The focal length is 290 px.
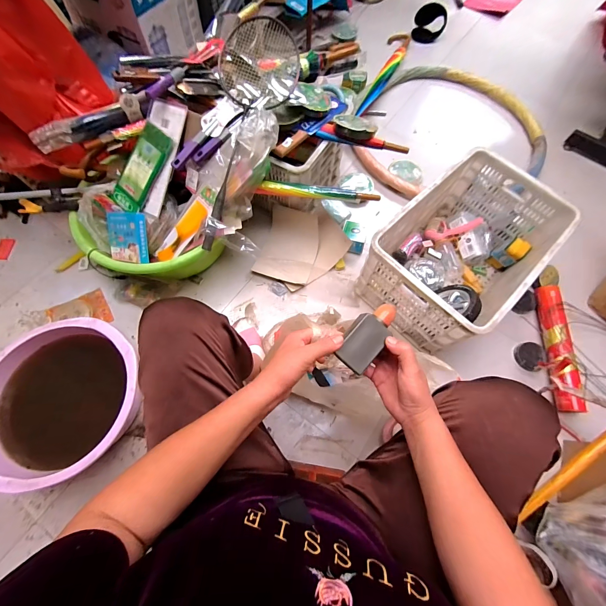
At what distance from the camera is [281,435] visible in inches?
32.31

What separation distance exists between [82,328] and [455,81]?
1.788 metres

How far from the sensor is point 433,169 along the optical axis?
3.795 feet

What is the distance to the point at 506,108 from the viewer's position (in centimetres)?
127.3

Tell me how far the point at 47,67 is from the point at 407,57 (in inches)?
57.54

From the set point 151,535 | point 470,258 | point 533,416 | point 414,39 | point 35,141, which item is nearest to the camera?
point 151,535

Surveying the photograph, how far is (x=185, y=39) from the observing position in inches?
43.49

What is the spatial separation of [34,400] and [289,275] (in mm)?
767

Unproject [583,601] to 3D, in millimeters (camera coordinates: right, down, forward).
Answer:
(543, 578, 559)

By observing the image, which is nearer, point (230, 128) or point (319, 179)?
point (230, 128)

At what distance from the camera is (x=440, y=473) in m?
0.344

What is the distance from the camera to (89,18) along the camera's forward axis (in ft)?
3.344

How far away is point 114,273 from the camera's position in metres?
0.962

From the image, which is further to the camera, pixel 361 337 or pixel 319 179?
pixel 319 179

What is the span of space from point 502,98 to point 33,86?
171.9 cm

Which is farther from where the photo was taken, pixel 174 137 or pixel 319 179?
pixel 319 179

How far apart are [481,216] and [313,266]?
0.617m

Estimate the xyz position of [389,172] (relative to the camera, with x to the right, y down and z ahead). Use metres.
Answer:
(0.338, -0.512, 1.129)

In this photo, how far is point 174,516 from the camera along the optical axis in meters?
0.311

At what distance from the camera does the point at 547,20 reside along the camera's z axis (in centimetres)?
152.0

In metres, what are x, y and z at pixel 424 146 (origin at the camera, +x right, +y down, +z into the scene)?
(0.517, -0.667, 1.232)

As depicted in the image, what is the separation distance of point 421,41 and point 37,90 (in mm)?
1706

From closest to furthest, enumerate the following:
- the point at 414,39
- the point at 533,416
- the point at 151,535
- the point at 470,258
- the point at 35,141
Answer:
the point at 151,535, the point at 533,416, the point at 35,141, the point at 470,258, the point at 414,39
